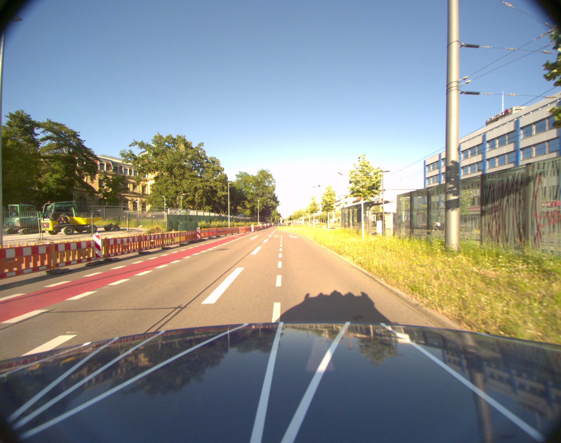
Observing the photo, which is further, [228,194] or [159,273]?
[228,194]

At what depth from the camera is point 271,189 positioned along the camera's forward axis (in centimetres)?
7534

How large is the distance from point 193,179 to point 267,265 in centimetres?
4474

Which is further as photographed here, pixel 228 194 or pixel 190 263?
pixel 228 194

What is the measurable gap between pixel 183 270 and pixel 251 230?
2770 centimetres

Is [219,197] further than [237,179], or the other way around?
[237,179]

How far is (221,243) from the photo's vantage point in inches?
681

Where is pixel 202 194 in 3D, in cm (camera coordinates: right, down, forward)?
(-1727, -645, 4296)

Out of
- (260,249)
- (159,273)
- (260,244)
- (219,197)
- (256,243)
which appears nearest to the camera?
(159,273)

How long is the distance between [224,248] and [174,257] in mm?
3500

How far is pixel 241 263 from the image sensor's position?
8296 mm

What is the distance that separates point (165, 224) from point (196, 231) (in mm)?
9883

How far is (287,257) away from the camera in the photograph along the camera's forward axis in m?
9.33

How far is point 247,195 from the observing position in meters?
72.4

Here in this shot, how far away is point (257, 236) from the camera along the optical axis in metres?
23.0

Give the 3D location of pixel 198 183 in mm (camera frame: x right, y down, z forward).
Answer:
(-19462, -9369, 45919)

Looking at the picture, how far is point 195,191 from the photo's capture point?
4405cm

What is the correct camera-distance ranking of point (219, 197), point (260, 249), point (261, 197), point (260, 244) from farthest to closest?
point (261, 197) → point (219, 197) → point (260, 244) → point (260, 249)

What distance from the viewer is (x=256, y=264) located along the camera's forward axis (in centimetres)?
802

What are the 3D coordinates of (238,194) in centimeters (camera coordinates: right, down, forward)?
(-1513, -1012, 6900)

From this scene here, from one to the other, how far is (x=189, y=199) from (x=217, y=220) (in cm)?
1413

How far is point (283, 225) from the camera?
47413 mm

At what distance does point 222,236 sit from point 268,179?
55327 mm
